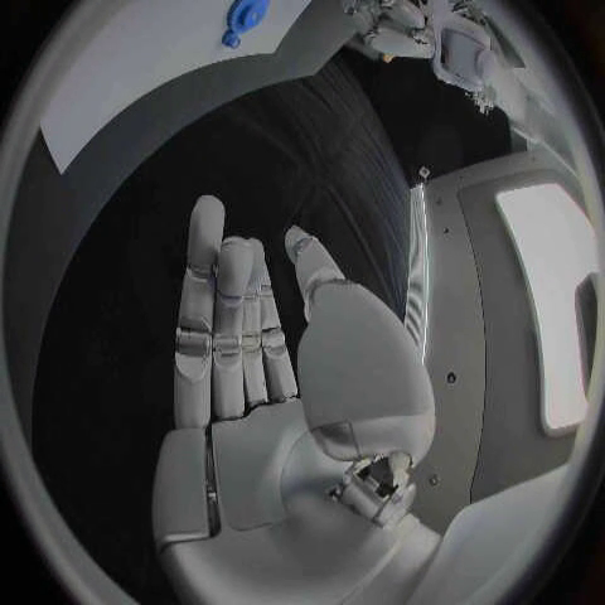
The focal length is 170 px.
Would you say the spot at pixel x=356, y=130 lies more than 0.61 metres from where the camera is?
Yes.

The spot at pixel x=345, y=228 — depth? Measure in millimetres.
917 millimetres.

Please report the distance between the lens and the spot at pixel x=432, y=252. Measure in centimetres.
175.7 centimetres.

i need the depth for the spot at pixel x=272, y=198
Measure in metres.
0.618 metres.

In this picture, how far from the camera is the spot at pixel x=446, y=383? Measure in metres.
1.127 metres.

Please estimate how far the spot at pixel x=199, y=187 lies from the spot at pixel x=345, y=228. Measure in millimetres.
746 millimetres.

